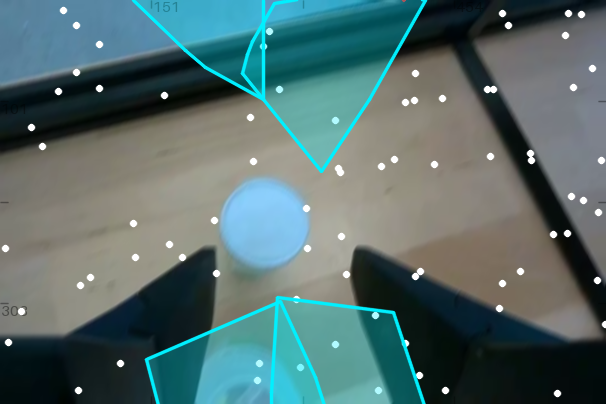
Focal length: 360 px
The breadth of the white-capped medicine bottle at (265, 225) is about 3 cm.
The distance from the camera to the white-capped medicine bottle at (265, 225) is 11 cm.
